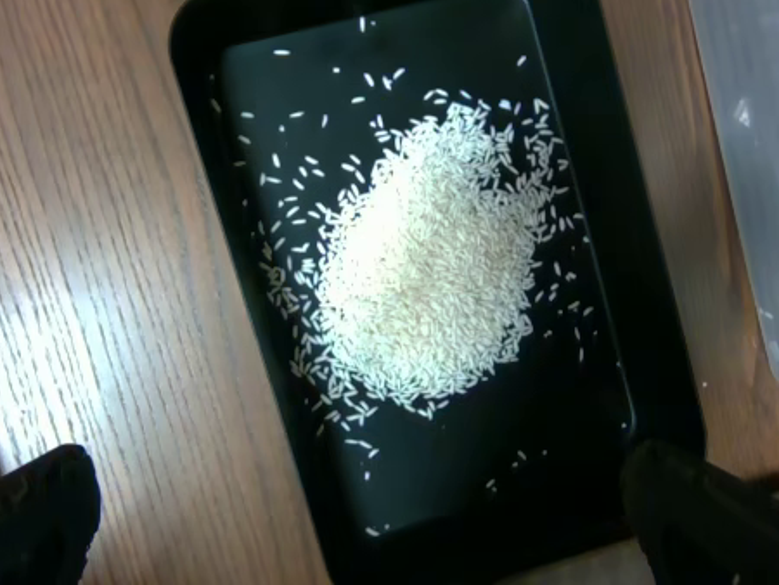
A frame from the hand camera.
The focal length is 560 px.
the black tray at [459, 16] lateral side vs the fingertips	Right
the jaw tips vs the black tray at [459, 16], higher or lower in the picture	Lower
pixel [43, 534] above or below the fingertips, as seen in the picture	Below
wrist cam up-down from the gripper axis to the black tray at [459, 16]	6.5 cm up
